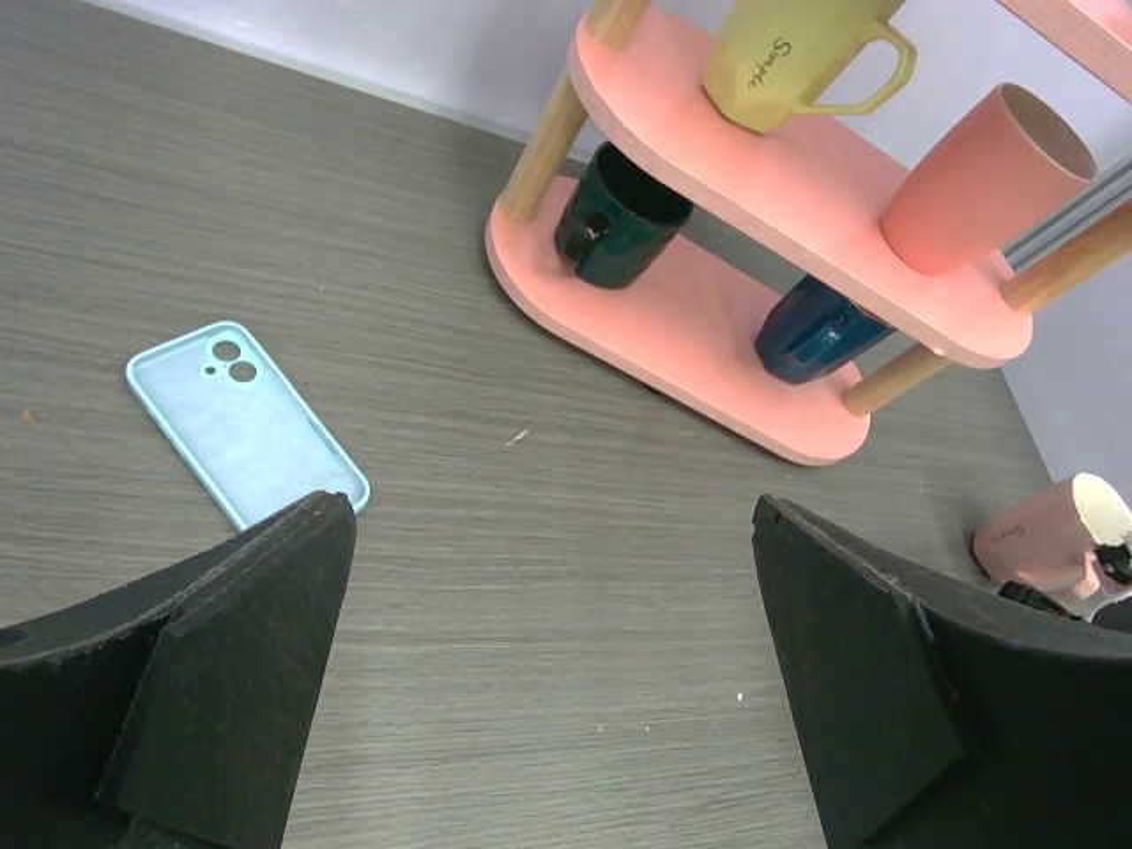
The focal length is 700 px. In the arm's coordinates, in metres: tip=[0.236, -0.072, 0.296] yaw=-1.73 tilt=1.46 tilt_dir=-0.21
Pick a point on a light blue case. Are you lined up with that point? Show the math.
Light blue case: at (244, 421)
Where the gripper would land if it went straight down: (335, 725)
Gap right in the picture ≈ -0.082 m
Gap up in the picture ≈ 0.165 m
Picture right, in the arm's axes = (cos(yaw), sin(yaw)) = (cos(-1.73), sin(-1.73)) = (-0.159, -0.987)
Picture up, in the arm's axes = (-sin(yaw), cos(yaw)) = (0.987, -0.159)
Move = gap right × picture right + gap up × picture up = -0.082 × (-0.159, -0.987) + 0.165 × (0.987, -0.159) = (0.176, 0.055) m
New position = tip + move = (0.236, -0.072) + (0.176, 0.055) = (0.412, -0.017) m
Length of the move = √(0.176² + 0.055²) = 0.184 m
Lined up (within 0.02 m)? 0.184 ≥ 0.02, so no
